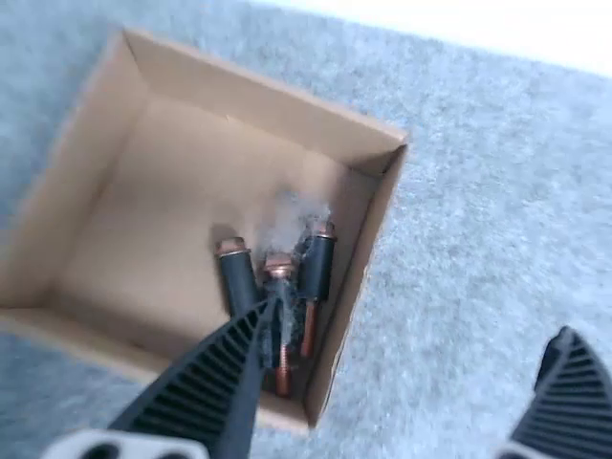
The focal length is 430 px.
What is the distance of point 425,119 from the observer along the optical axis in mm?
289

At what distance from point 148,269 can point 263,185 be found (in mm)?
82

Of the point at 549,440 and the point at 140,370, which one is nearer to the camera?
the point at 549,440

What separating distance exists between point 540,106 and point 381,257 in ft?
0.524

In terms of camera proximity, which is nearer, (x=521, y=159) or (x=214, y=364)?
(x=214, y=364)

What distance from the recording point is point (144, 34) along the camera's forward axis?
0.722 ft

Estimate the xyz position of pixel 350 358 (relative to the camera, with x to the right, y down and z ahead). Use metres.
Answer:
(0.019, 0.075, 0.251)

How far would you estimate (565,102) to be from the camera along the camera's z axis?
12.00 inches

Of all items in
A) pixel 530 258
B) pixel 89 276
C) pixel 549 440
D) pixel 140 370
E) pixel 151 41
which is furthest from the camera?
pixel 530 258

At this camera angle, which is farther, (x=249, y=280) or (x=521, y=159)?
(x=521, y=159)

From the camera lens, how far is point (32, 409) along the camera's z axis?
22.8 cm

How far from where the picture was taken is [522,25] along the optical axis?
0.287 m

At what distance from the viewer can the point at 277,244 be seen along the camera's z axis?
25.9 centimetres

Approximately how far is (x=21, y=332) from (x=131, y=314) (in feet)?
0.188

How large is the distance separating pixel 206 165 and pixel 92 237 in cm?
7.7

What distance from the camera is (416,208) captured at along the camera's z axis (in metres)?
0.275

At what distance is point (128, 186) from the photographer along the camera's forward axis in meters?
0.256

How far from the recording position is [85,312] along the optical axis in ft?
0.786

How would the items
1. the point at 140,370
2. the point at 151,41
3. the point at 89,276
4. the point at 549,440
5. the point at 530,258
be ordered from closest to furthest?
the point at 549,440, the point at 140,370, the point at 151,41, the point at 89,276, the point at 530,258

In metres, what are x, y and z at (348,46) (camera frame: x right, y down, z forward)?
(0.021, -0.125, 0.295)

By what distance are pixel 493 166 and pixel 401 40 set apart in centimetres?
10.8

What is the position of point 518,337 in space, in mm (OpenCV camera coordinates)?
(122, 65, 263)

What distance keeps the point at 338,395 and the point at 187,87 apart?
0.643 feet
